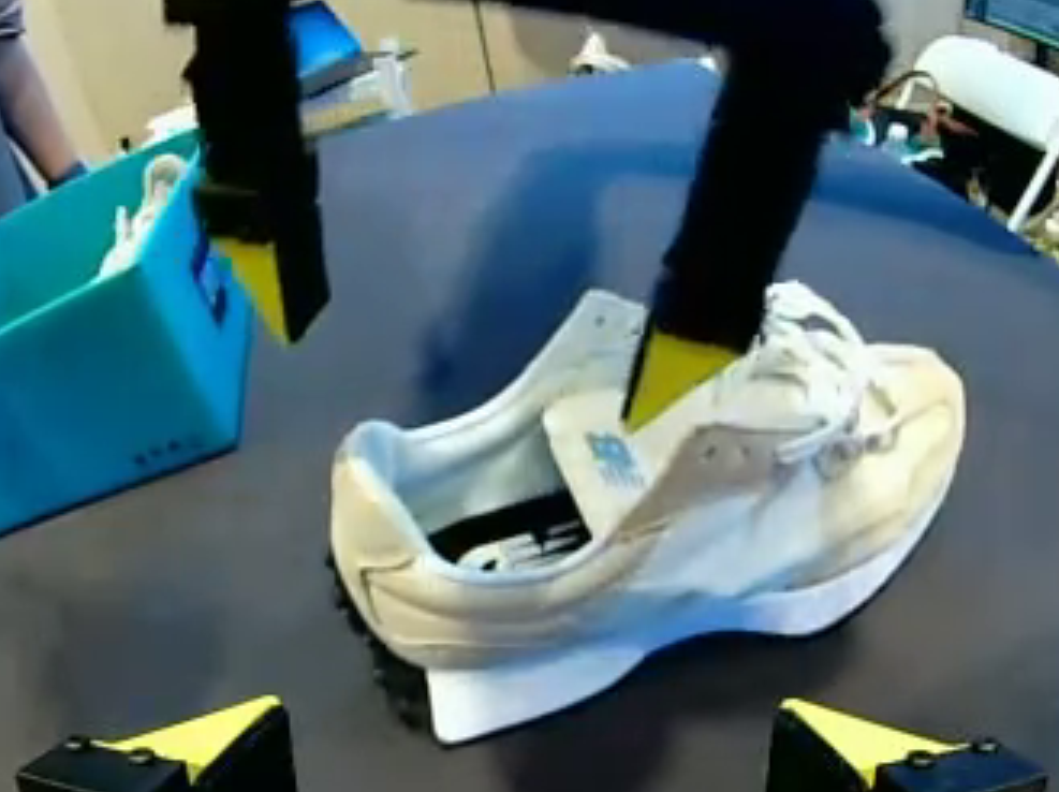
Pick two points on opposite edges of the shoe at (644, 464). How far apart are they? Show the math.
Physical size ≈ 13.2 cm
Edges: (591, 293), (697, 634)
Size in the image = √((697 - 591)² + (634 - 293)²) = 357 px
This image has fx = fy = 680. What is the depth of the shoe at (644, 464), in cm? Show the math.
Depth = focal length · physical size / size in the image = 680 · 13.2 / 357 = 25.1 cm
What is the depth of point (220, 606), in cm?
31.7
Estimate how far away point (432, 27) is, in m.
1.94
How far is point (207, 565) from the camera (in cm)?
33.9
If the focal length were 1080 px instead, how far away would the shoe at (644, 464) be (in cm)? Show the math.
Depth = focal length · physical size / size in the image = 1080 · 13.2 / 357 = 39.9 cm
